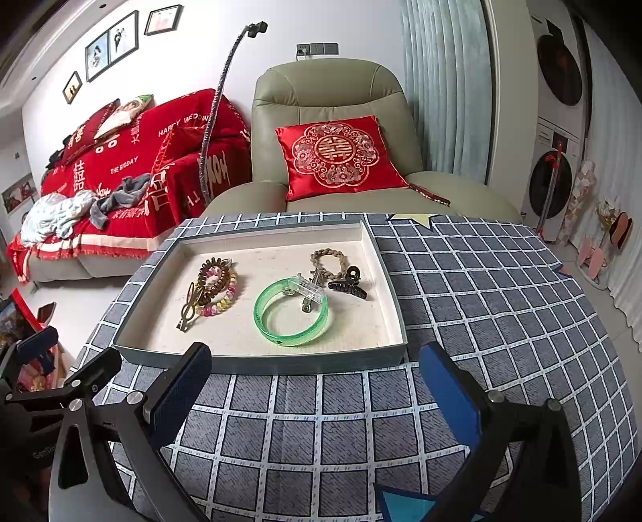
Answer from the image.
viewer distance to the tray at (261, 363) - 19 centimeters
the spot at pixel (144, 130) z-depth - 111 centimeters
nearest to cam (the spot at pixel (226, 421)|the spot at pixel (450, 400)) - the spot at pixel (450, 400)
sensor-to-spot at pixel (394, 248) distance - 34 centimeters
point-to-point distance the spot at pixel (439, 234)–the tray at (261, 363) - 33 centimeters
the spot at pixel (462, 117)/the spot at pixel (307, 335) farther from lens - the spot at pixel (462, 117)
the spot at pixel (439, 234) observed depth - 36 centimeters
